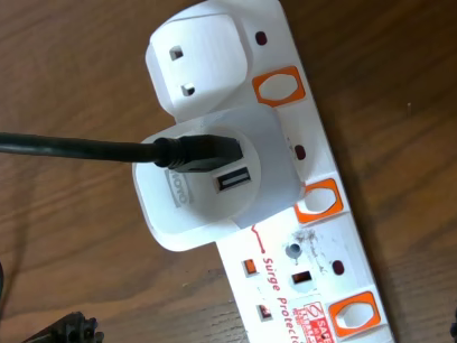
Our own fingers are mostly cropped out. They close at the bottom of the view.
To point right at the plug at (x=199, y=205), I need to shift 23 mm left and 11 mm up.
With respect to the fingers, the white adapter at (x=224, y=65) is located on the left.
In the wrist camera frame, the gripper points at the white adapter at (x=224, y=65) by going up.
